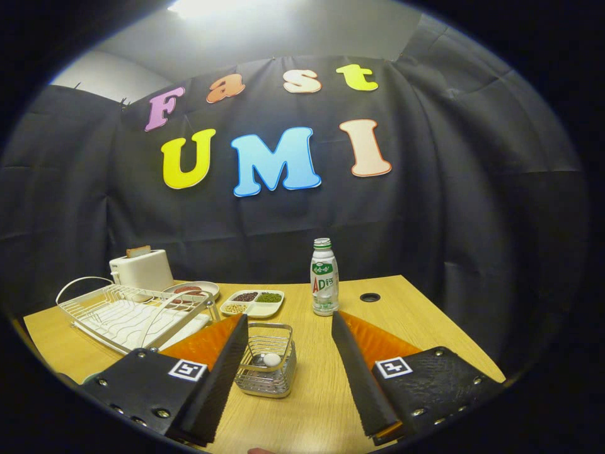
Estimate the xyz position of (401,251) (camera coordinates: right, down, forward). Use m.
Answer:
(0.394, 0.107, 0.753)

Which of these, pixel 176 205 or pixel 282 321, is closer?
pixel 282 321

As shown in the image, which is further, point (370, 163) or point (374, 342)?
point (370, 163)

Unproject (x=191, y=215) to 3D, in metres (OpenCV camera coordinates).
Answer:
(-0.464, -0.061, 0.783)

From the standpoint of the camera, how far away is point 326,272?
423mm

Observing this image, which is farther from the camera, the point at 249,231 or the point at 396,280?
the point at 249,231

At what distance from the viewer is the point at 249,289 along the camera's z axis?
641mm

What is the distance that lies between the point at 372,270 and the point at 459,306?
1.376 feet

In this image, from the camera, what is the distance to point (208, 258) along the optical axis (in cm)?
78.8

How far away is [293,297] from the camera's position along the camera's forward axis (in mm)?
563

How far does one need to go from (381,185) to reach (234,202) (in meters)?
0.582

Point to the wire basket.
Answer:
(280, 381)

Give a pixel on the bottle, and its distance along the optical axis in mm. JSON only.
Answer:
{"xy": [324, 277], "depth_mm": 423}

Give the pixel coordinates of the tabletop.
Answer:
(318,403)

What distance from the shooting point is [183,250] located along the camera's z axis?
0.787 m

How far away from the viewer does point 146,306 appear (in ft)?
1.361

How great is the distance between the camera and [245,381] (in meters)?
0.169

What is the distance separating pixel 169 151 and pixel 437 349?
1097mm

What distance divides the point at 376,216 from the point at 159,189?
3.117 ft

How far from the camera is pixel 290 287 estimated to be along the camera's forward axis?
2.115 feet
